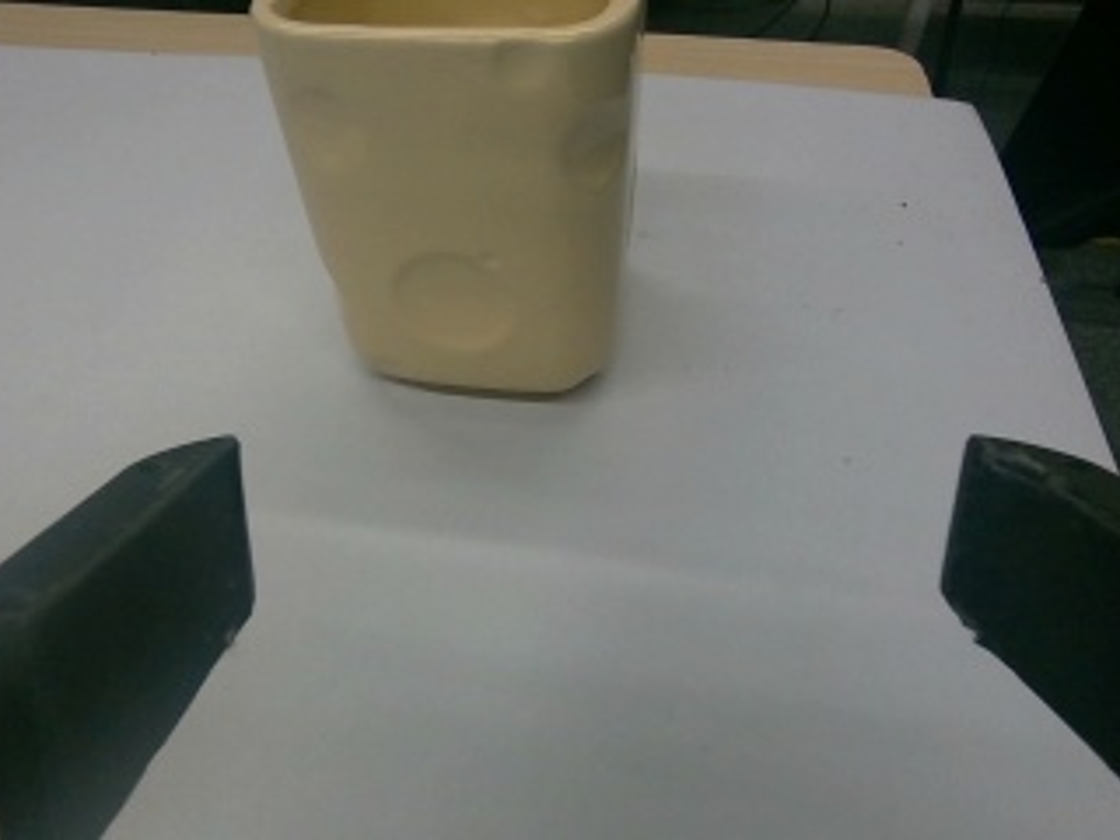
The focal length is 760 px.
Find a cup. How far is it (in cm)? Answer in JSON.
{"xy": [456, 99], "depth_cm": 15.5}
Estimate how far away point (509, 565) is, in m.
0.195
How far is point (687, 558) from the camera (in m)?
0.193
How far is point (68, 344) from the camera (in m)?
0.253
